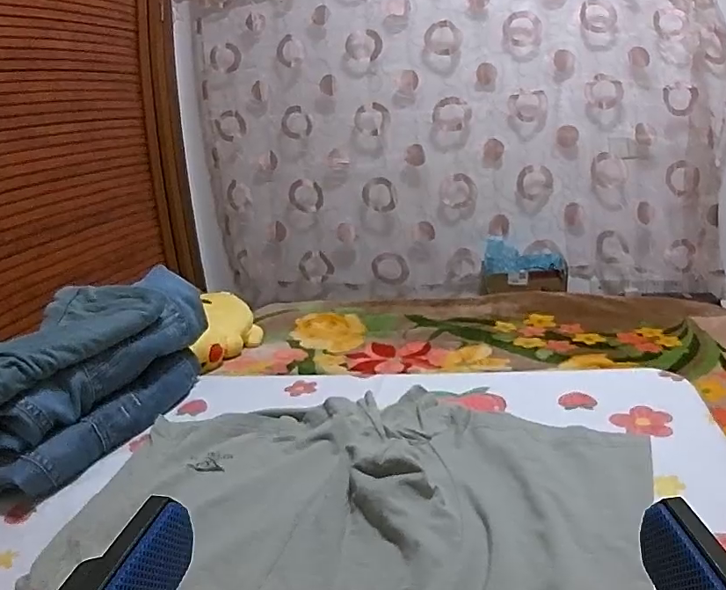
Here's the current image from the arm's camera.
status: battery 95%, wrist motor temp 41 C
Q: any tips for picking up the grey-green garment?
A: pinch a fabric edge and lift slowly
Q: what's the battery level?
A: The battery is at 95%.
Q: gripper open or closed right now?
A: open, jaws wide apart
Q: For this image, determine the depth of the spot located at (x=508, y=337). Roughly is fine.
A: 4 feet.
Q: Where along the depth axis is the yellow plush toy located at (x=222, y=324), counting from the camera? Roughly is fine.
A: 4 feet.
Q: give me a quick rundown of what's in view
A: A grey-green garment lies on a white floral surface between two gripper jaws, with stacked jeans and a yellow plush toy to the left, a floral-patterned cover behind, and a circle-patterned curtain at the back.
